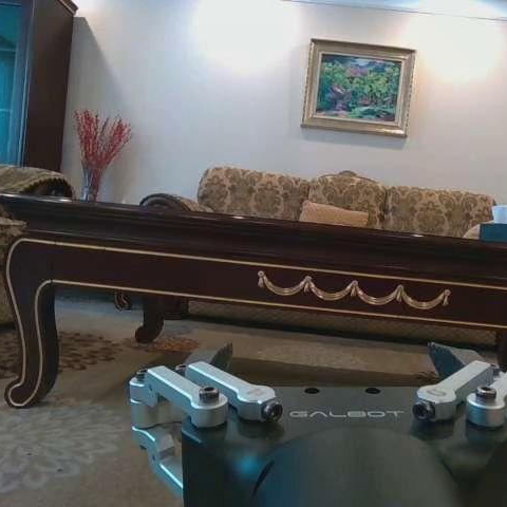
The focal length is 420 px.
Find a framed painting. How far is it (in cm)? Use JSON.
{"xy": [360, 83], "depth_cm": 308.7}
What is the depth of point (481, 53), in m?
3.072
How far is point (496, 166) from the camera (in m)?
3.074
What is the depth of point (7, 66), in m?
2.784
